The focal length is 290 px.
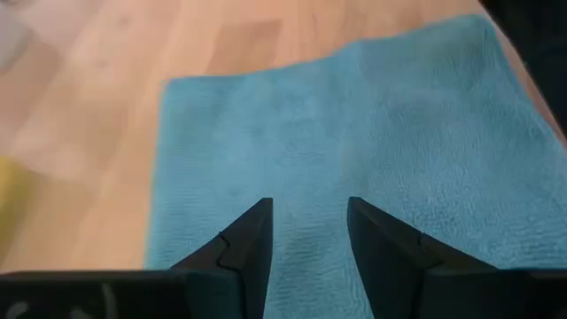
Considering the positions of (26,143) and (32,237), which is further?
(26,143)

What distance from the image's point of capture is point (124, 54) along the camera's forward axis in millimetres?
227

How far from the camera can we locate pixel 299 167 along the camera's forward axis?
15.1 cm

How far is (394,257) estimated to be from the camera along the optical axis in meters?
0.070

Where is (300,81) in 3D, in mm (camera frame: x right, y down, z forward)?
(9, -49, 175)

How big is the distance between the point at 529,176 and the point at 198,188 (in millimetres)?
158

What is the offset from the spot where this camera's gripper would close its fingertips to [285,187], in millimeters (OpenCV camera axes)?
(-10, -6, 38)

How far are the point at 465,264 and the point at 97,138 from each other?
0.702ft

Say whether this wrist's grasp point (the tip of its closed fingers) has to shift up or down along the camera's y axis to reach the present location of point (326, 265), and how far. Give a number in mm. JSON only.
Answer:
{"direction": "down", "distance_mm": 26}

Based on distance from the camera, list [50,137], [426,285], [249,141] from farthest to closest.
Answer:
[50,137] > [249,141] > [426,285]

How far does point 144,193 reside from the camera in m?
0.163

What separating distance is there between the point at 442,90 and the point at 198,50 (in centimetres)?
16.4

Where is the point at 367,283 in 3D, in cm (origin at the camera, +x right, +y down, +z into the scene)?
(2.5, 3.7, 8.8)

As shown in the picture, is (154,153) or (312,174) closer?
(312,174)

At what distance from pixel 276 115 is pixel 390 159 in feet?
0.222

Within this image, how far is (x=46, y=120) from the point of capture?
211 millimetres

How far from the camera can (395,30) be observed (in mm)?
177

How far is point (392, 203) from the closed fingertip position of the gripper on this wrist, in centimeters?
4.5

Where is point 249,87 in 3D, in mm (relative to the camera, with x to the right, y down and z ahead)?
(-23, -47, 182)

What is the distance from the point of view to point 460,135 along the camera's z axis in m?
0.137

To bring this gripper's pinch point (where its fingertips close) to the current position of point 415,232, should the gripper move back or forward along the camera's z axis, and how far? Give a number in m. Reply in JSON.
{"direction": "back", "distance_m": 0.034}

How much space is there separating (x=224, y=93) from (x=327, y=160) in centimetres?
8.3

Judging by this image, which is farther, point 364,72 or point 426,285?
point 364,72

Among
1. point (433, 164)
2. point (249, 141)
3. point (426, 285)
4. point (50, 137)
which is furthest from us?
point (50, 137)

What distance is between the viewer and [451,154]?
0.441 ft

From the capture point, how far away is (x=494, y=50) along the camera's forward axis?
15.0 centimetres

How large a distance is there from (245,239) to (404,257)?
0.038 meters
